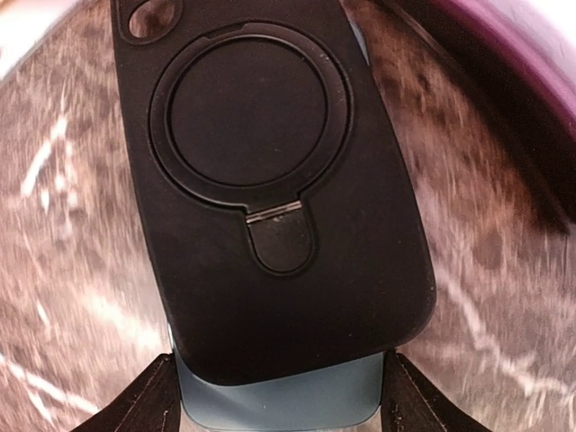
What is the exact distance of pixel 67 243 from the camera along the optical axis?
9.9 cm

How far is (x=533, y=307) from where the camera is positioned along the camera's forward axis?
0.313 feet

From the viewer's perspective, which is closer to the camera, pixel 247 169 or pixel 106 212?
pixel 247 169

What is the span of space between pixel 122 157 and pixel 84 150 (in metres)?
0.019

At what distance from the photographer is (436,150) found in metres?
0.096

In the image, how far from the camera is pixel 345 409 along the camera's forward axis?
81 mm

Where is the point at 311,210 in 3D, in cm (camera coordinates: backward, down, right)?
(-7.4, -0.2, 0.8)

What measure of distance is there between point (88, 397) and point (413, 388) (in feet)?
0.416

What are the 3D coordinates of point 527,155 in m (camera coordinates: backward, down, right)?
(-0.086, -0.022, 0.090)

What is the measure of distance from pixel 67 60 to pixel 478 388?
0.222 m

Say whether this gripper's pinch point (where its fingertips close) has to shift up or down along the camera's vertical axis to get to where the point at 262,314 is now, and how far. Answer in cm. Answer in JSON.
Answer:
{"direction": "up", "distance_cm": 2.8}

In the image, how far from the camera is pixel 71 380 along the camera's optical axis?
0.100m

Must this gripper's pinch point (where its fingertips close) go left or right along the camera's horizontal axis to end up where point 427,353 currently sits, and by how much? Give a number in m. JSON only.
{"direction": "right", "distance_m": 0.054}

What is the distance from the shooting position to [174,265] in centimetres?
7.5

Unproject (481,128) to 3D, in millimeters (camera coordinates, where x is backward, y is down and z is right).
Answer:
(-95, -33, 75)

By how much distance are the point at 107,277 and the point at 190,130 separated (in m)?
0.064

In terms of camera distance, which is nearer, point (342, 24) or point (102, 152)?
point (342, 24)

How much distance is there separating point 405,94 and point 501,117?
0.037 m

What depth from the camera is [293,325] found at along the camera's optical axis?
73 millimetres

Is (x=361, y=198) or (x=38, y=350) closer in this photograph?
(x=361, y=198)

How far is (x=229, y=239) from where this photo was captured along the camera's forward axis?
75 millimetres

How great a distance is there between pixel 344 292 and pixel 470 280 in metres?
0.059

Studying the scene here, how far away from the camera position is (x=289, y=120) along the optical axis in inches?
2.95

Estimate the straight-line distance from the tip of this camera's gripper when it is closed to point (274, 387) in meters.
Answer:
0.013

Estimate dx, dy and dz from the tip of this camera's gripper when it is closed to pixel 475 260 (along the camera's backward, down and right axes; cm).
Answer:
(-0.2, -3.6, 7.1)
